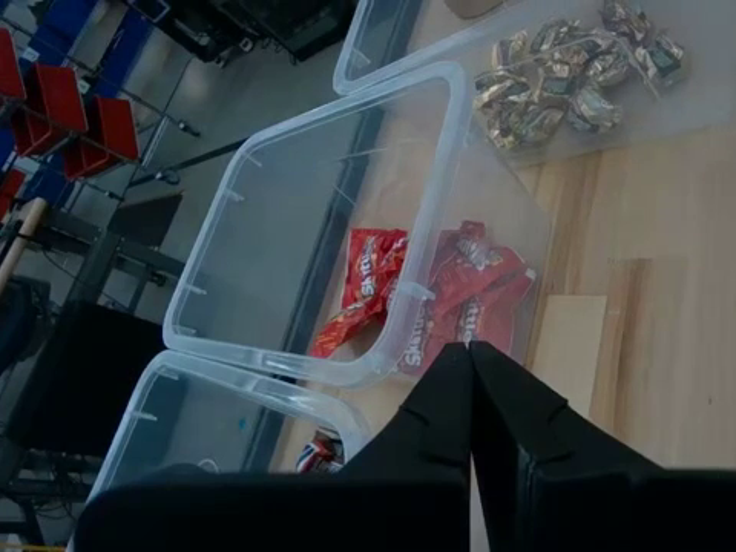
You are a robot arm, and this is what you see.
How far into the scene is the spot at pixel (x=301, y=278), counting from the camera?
515 mm.
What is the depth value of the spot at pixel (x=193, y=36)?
3738 mm.
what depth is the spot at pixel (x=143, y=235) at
3766 mm.
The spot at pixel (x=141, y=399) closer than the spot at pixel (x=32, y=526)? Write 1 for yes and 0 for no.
1
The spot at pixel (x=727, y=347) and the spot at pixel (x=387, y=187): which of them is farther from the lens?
The spot at pixel (x=387, y=187).
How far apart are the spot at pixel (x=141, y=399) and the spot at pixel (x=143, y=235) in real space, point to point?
3711 mm.
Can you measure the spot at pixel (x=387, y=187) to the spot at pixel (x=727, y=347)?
350 mm.
